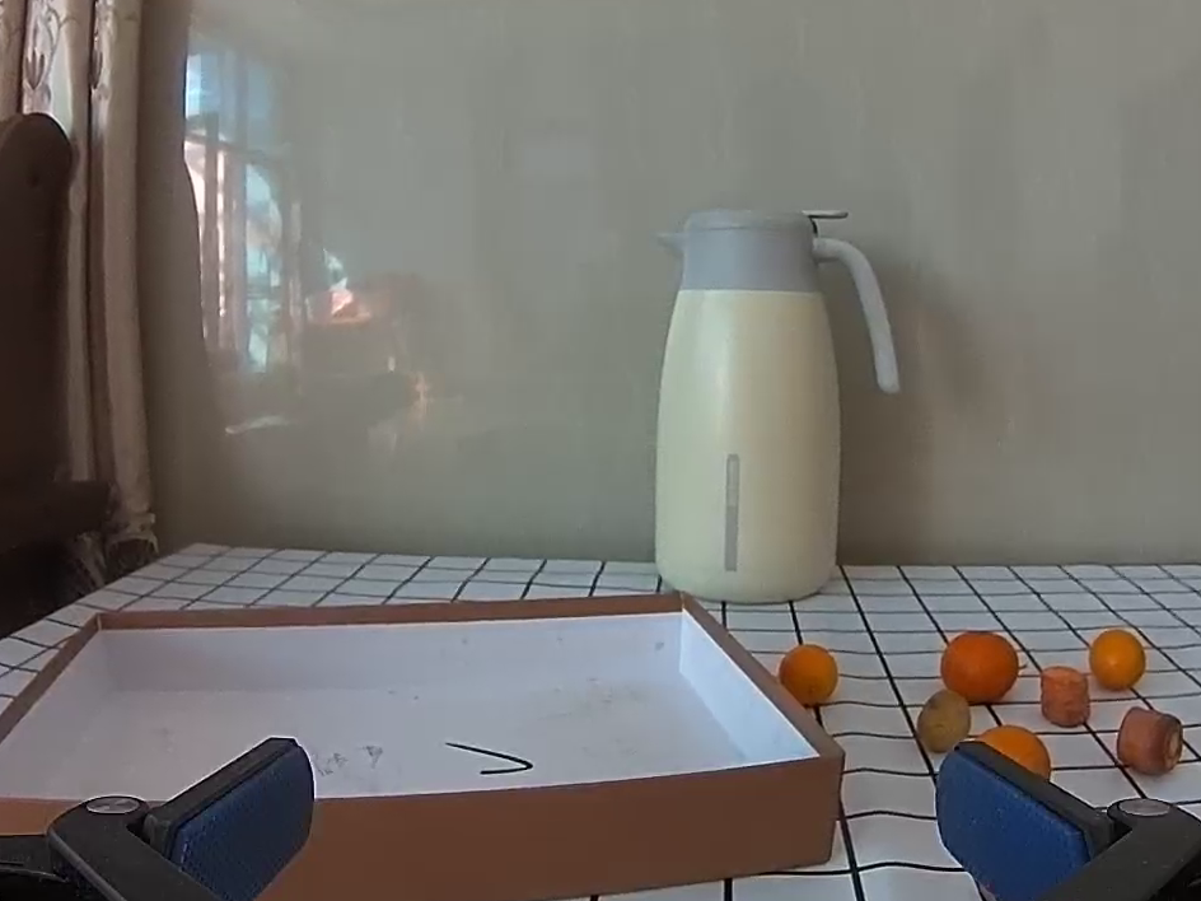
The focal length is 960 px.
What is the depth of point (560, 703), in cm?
48.8
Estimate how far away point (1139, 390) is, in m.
0.74
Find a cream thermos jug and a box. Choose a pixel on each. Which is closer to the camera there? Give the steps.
Cream thermos jug: pixel (752, 395), depth: about 63.8 cm
Box: pixel (518, 751), depth: about 43.7 cm
Depths: 43.7 < 63.8
Closer: box
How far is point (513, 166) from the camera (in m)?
0.77
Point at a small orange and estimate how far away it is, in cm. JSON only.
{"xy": [978, 664], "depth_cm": 47.8}
